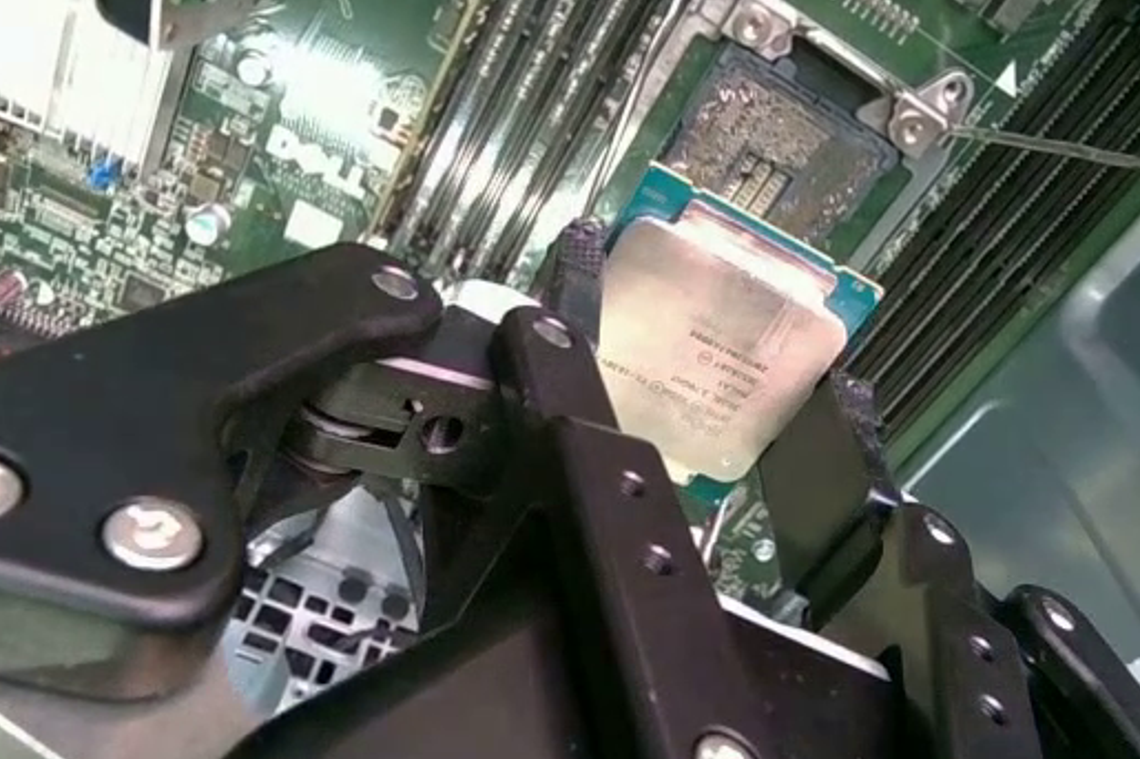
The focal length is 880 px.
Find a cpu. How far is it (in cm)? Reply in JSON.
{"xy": [727, 328], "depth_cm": 14.4}
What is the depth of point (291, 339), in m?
0.087
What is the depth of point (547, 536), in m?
0.085
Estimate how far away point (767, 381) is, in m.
0.149
